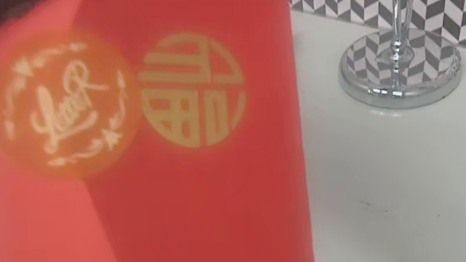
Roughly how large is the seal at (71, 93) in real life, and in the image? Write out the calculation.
Actual size ≈ 3.9 cm
Opposite edges: (42, 175), (93, 35)
Apparent size = √((93 - 42)² + (175 - 35)²) = 149 px
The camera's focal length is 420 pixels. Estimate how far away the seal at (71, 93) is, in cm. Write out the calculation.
Distance = focal length · actual size / apparent size = 420 · 3.9 / 149 = 11.0 cm
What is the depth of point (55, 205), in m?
0.117
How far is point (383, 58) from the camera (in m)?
0.527
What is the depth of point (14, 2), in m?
0.127
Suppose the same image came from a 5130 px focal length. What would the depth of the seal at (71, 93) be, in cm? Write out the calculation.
Distance = focal length · actual size / apparent size = 5130 · 3.9 / 149 = 134.3 cm
